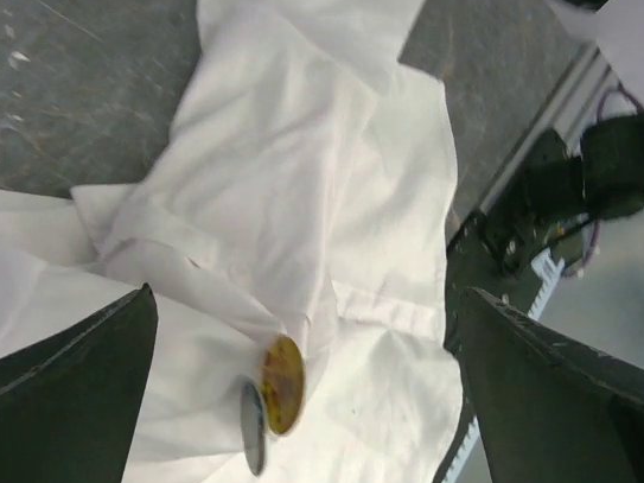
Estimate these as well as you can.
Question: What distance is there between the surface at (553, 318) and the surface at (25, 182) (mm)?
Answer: about 508 millimetres

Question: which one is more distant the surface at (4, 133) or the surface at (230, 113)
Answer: the surface at (230, 113)

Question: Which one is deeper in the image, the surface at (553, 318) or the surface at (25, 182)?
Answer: the surface at (553, 318)

